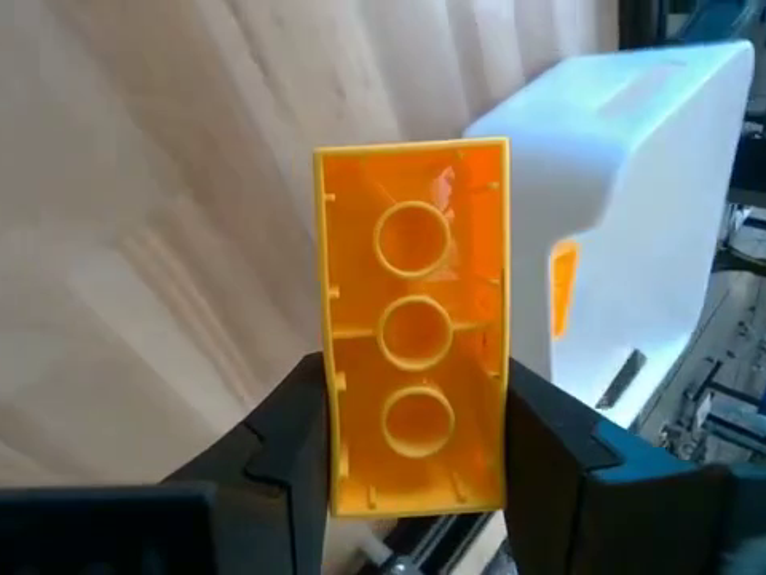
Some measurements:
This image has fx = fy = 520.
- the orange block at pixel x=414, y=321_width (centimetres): 3.1
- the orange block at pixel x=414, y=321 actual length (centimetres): 6.4
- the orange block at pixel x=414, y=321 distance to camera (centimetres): 8.9
